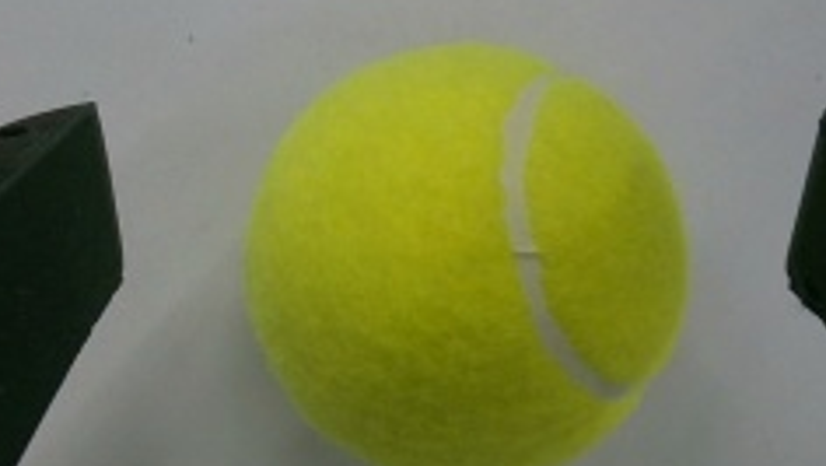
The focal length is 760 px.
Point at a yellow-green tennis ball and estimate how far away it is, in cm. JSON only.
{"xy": [463, 250], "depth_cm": 8.5}
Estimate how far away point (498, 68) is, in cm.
9.7
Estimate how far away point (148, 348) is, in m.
0.138
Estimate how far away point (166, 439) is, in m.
0.134
